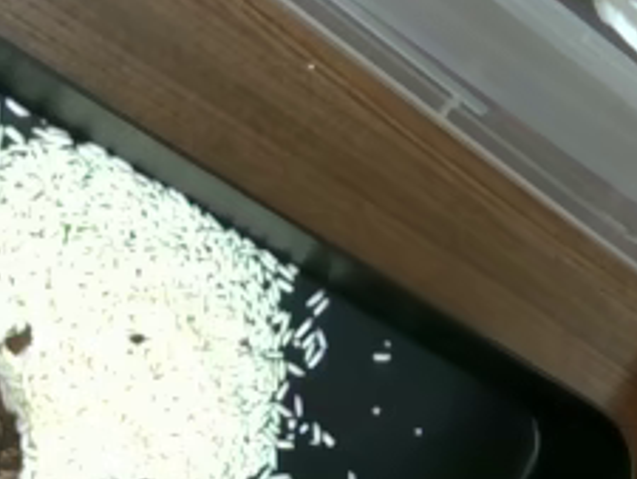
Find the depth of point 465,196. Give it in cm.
28.1 cm
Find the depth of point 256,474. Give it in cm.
26.7 cm
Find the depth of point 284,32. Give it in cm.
26.5 cm
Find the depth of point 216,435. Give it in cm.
26.3 cm
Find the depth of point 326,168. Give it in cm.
27.1 cm
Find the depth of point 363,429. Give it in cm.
27.4 cm
